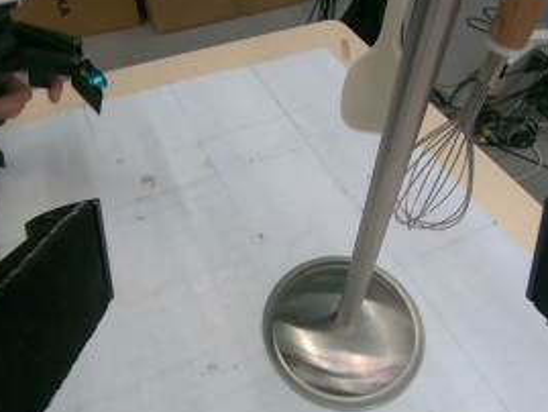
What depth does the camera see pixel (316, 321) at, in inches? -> about 16.1 inches
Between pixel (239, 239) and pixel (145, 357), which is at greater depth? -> pixel (239, 239)
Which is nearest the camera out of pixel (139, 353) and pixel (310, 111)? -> pixel (139, 353)
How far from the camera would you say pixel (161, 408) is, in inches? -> about 14.4 inches
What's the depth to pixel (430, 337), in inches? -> about 16.1 inches
